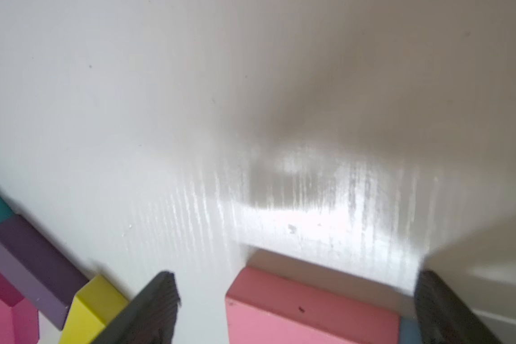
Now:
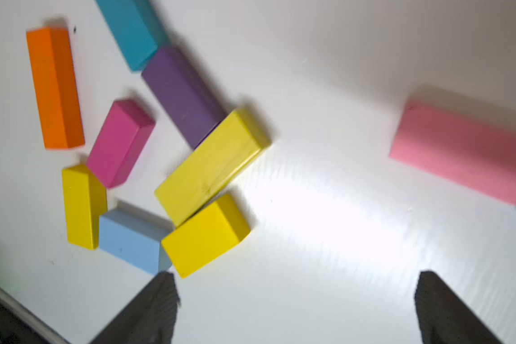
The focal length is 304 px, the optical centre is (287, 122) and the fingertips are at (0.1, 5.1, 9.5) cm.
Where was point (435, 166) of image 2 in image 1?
out of view
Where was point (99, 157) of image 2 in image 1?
out of view
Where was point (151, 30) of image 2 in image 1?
out of view
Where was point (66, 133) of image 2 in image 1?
out of view
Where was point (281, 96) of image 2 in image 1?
[129, 260]
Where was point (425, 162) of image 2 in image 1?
out of view
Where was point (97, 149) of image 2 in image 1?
out of view
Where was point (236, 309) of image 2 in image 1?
out of view
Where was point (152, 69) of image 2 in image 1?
out of view
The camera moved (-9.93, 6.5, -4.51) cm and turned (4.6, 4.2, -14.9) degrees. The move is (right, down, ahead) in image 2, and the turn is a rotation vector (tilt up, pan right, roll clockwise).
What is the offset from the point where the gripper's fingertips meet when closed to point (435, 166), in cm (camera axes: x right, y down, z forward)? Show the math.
Match in image 1: out of view, so can't triangulate
Depth ≈ 14.4 cm
Right of the camera ≈ 7.0 cm
Down from the camera ≈ 1.9 cm
Offset = (right, down, depth) - fingertips = (7.0, 1.9, 14.4) - (0.1, 5.1, 9.5) = (6.9, -3.2, 4.9) cm
Between the fingers? no
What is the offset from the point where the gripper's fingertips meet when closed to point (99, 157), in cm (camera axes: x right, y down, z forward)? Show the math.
Match in image 1: out of view, so can't triangulate
Depth ≈ 22.1 cm
Right of the camera ≈ -13.7 cm
Down from the camera ≈ 2.3 cm
Offset = (right, down, depth) - fingertips = (-13.7, 2.3, 22.1) - (0.1, 5.1, 9.5) = (-13.8, -2.8, 12.6) cm
Between the fingers? no
